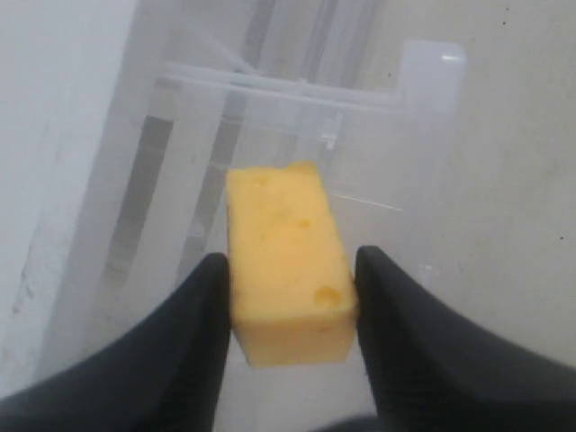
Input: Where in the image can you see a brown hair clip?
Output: Not in the image
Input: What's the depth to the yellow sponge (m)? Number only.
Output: 0.124
